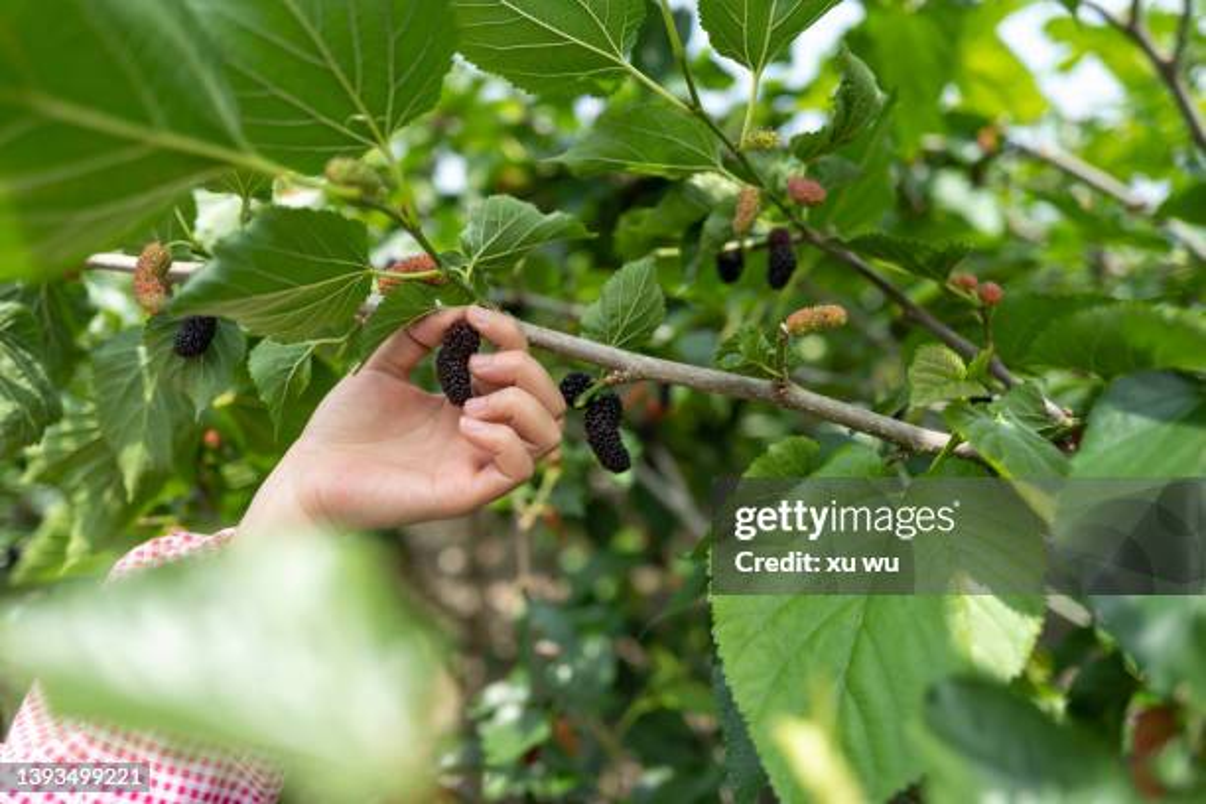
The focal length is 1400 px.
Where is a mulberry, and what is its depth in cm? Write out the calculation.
Pixel: (458, 361)
Edges: (452, 402), (462, 322)
Span in pixels = √((462 - 452)² + (402 - 322)²) = 81 px
Physical span ≈ 2.7 cm
Depth = focal length · physical span / span in pixels = 1400 · 2.7 / 81 = 46.7 cm
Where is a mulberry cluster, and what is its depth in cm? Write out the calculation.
Pixel: (600, 422)
Edges: (576, 371), (623, 471)
Span in pixels = √((623 - 576)² + (471 - 371)²) = 110 px
Physical span ≈ 3.8 cm
Depth = focal length · physical span / span in pixels = 1400 · 3.8 / 110 = 48.4 cm
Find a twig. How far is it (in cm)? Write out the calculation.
Pixel: (669, 373)
Edges: (85, 263), (968, 452)
Span in pixels = √((968 - 85)² + (452 - 263)²) = 903 px
Physical span ≈ 29.5 cm
Depth = focal length · physical span / span in pixels = 1400 · 29.5 / 903 = 45.7 cm
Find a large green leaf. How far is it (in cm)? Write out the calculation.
Pixel: (286, 276)
Edges: (176, 298), (367, 261)
Span in pixels = √((367 - 176)² + (298 - 261)²) = 195 px
Physical span ≈ 5.6 cm
Depth = focal length · physical span / span in pixels = 1400 · 5.6 / 195 = 40.2 cm
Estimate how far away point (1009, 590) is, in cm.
41.6
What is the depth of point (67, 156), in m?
0.314
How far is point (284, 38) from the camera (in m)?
0.367
